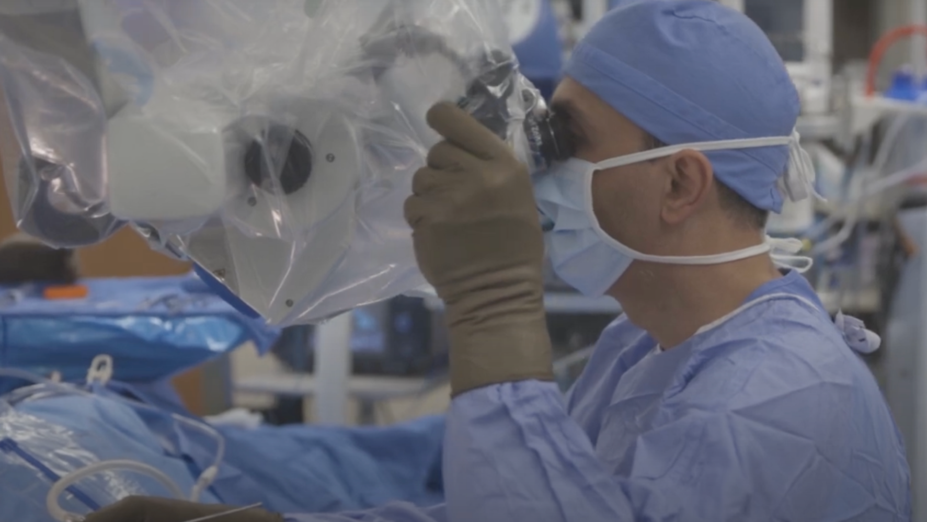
gripper aperture needed for the black lens @ (279, 159) in m?
=> 0.058
How wide is the tan surgical glove @ (480, 253) from the gripper's point of view in m?
=> 0.100
How long would the white face mask @ (612, 255) be if I held it up to a ruler in m?
=> 0.245
